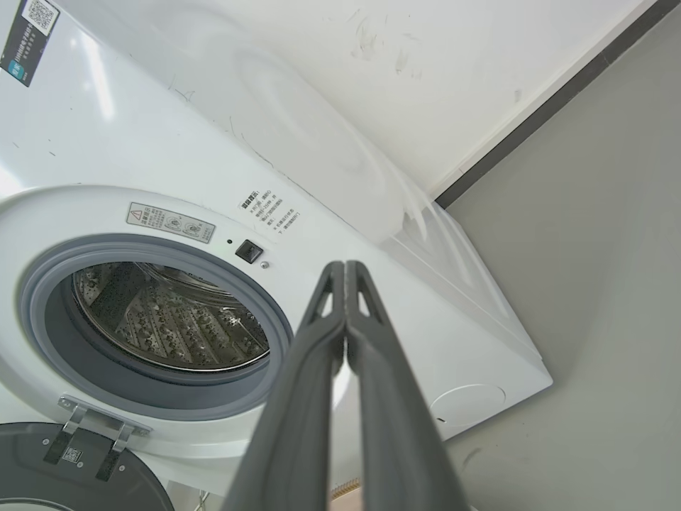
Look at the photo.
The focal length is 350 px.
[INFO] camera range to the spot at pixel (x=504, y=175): 89.1 centimetres
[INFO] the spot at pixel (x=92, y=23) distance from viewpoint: 24.7 centimetres
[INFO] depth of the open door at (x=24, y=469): 45.4 centimetres
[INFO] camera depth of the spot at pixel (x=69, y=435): 50.1 centimetres
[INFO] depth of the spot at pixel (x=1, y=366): 46.9 centimetres
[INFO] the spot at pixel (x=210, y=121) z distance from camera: 28.2 centimetres
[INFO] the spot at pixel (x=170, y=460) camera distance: 59.4 centimetres
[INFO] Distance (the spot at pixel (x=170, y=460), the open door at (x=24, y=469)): 20.5 centimetres
